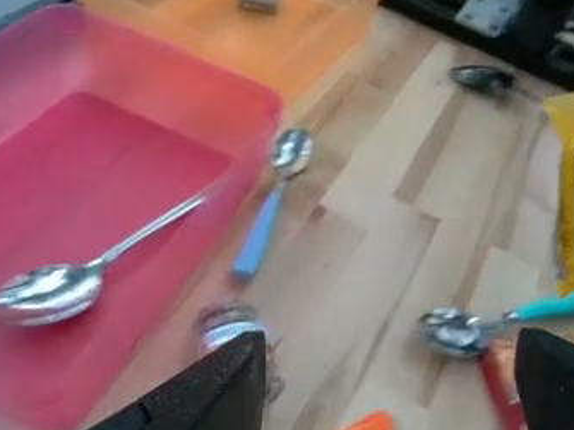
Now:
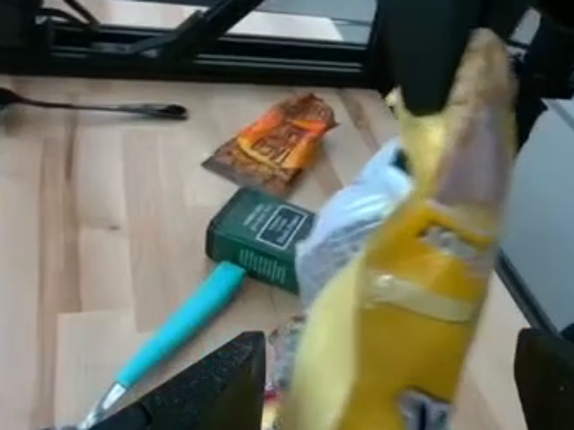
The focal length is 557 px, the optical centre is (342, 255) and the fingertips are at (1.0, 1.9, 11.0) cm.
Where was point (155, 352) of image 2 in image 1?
[549, 308]
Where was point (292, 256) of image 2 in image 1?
out of view
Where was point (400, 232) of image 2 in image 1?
out of view
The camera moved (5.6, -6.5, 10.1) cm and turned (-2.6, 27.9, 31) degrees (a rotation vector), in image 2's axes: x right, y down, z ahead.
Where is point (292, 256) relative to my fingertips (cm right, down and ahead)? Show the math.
Same point in image 1: out of view, so can't triangulate
Depth ≈ 36.6 cm
Right of the camera = (x − centre x) × depth / focal length = (292 − 342) × 36.6 / 557 = -3.3 cm
Down from the camera = (y − centre y) × depth / focal length = (256 − 255) × 36.6 / 557 = 0.1 cm
Offset = (right, down, depth) − fingertips = (-3.3, 0.1, 36.6) − (1.0, 1.9, 11.0) = (-4.3, -1.8, 25.6) cm
If I closed now, would that point be between the fingertips? no
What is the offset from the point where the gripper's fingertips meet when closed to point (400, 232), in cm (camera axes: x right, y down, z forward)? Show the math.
Same point in image 1: out of view, so can't triangulate
Depth ≈ 10.3 cm
Right of the camera = (x − centre x) × depth / focal length = (400 − 342) × 10.3 / 557 = 1.1 cm
Down from the camera = (y − centre y) × depth / focal length = (232 − 255) × 10.3 / 557 = -0.4 cm
Offset = (right, down, depth) − fingertips = (1.1, -0.4, 10.3) − (1.0, 1.9, 11.0) = (0.1, -2.3, -0.7) cm
If I closed now, would that point be between the fingertips? no
